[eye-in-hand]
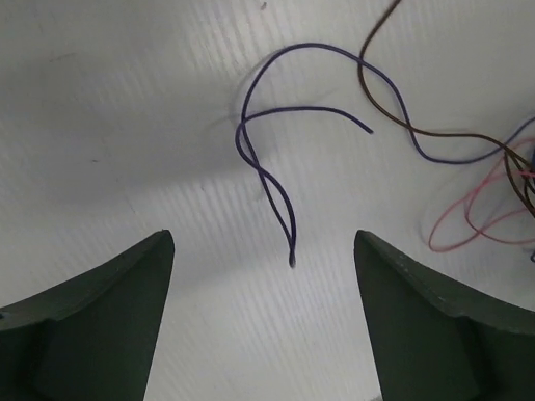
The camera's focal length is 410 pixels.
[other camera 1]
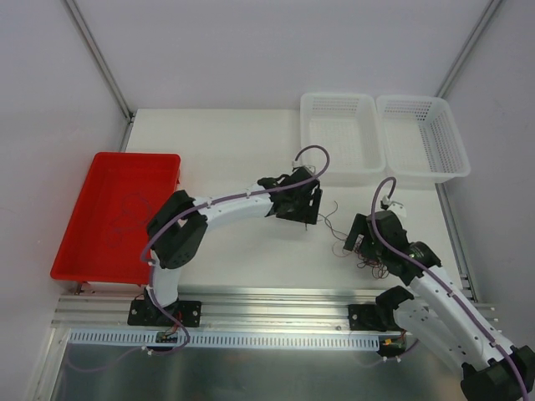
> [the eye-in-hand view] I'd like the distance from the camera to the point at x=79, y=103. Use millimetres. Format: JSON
{"result_mm": 163}
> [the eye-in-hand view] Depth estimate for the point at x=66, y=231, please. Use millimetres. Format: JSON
{"result_mm": 180}
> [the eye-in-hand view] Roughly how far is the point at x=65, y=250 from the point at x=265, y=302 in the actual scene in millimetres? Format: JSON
{"result_mm": 106}
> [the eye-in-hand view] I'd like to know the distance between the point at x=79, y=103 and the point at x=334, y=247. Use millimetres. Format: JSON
{"result_mm": 143}
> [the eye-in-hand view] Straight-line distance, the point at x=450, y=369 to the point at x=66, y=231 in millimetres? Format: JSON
{"result_mm": 167}
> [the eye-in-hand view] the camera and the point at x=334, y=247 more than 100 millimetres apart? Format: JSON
{"result": true}
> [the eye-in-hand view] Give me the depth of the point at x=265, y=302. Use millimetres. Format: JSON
{"result_mm": 221}
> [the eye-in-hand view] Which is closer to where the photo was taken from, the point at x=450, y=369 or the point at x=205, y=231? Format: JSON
{"result": "point at x=450, y=369"}
